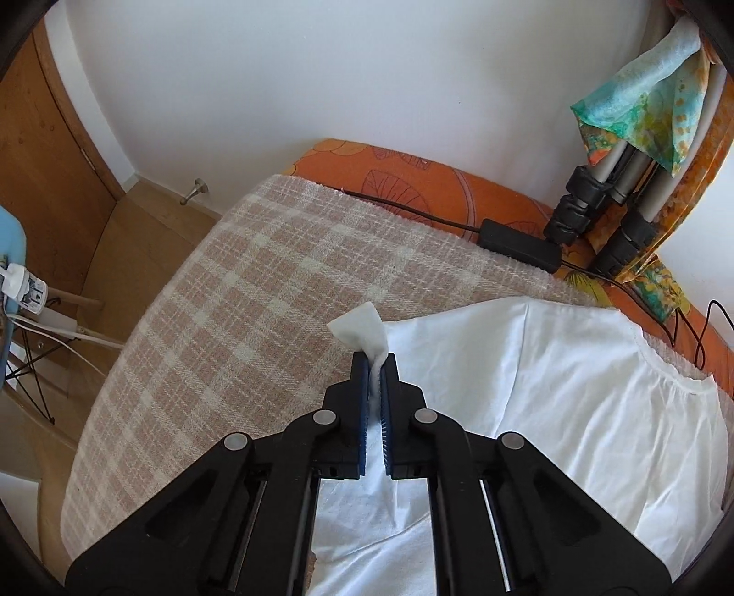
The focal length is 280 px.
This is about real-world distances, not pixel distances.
> The spot at (198, 212) to the spot at (530, 369), how far? A rough figure will do.
35 in
> What is the depth value of the spot at (198, 212)? A rough figure will do.
29 in
> Estimate the camera's range to the spot at (351, 492). A rough figure will do.
5 in
> please estimate depth for the spot at (507, 363)
A rough figure will do.
6 in
> How far is the spot at (351, 492) away from the spot at (420, 291)? A rough figure will do.
5 in
> For my depth test, please say which of the spot at (530, 369) and the spot at (391, 65) is the farther object.
the spot at (391, 65)
